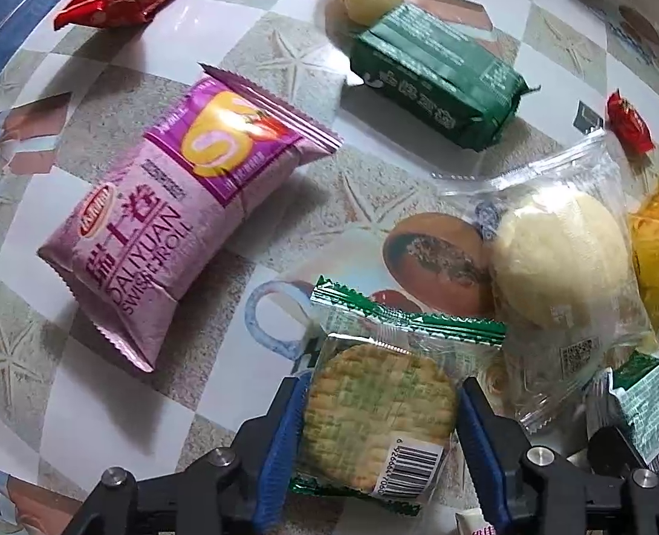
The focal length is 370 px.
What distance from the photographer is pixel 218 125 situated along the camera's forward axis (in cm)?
11.2

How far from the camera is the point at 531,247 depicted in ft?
0.370

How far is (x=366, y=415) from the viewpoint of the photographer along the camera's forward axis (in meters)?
0.105

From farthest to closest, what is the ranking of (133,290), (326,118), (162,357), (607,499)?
(326,118) > (162,357) > (133,290) > (607,499)

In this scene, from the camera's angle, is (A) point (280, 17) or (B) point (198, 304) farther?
(A) point (280, 17)

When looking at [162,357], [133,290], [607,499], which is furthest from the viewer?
[162,357]

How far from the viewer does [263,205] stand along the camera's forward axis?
0.142 m

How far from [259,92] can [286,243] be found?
59 mm

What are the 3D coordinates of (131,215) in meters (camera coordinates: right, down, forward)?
(-0.061, -0.016, 0.102)

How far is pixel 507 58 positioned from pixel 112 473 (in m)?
0.246

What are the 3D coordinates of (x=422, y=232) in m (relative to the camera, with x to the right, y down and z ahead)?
(0.037, -0.014, 0.144)

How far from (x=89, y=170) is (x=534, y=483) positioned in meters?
0.198

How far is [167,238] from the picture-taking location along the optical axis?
105mm

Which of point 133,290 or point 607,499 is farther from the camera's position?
point 133,290

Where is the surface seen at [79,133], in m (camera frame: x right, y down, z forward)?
(-0.126, -0.068, 0.145)

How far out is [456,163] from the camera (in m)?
0.151

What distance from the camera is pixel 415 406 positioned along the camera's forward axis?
0.344ft

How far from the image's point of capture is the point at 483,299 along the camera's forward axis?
140 millimetres

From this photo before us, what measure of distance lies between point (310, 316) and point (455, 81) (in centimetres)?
11.1

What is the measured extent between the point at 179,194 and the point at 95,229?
1.19 inches

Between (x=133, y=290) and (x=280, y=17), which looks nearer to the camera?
(x=133, y=290)

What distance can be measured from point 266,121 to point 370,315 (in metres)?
0.074

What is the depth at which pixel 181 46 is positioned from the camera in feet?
0.515
